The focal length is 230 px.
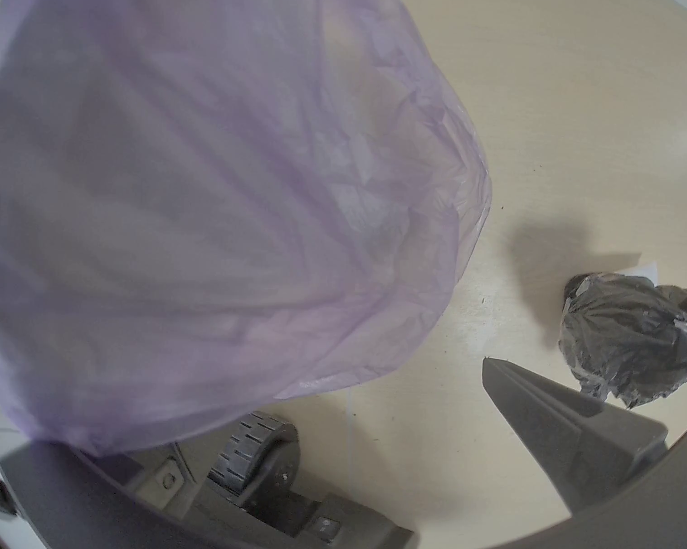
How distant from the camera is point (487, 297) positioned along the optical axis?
0.207m

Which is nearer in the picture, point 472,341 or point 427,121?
point 427,121

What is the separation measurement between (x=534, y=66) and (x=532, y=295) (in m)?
0.251

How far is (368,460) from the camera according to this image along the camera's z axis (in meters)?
0.295

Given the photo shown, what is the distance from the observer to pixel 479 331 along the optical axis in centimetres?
21.5

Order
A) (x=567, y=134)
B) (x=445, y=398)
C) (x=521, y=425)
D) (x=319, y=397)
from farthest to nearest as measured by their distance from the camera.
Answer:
(x=319, y=397) → (x=445, y=398) → (x=567, y=134) → (x=521, y=425)

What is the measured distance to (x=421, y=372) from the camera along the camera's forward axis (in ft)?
0.804

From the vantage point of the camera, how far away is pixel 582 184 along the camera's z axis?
0.492 feet

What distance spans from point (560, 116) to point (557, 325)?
0.718 ft

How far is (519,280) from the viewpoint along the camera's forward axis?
0.631 feet

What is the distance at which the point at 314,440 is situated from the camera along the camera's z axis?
32.4cm

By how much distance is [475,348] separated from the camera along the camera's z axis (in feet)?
0.718

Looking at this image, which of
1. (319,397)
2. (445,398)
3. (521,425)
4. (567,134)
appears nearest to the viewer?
(521,425)

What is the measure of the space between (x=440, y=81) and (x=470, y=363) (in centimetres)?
30.0

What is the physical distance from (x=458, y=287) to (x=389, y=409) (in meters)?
0.171

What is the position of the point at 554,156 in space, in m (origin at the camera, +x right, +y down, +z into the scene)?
(0.206, -0.112, 0.157)

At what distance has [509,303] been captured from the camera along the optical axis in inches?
7.84

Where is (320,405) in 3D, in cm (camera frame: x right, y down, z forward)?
(-3.3, 17.9, 30.5)

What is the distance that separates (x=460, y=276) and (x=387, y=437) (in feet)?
0.754

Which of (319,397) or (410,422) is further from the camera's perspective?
(319,397)

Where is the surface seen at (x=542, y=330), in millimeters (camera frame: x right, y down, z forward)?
(199, 63, 189)

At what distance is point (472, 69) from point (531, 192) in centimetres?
14.8

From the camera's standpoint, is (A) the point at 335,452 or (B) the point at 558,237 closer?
(B) the point at 558,237
